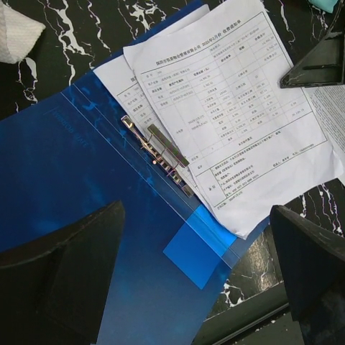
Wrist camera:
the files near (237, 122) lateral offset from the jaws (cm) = 5.3 right
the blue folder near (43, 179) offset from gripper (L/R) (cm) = 17.8 left
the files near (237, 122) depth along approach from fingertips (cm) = 24.9
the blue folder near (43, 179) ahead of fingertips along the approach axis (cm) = 11.6
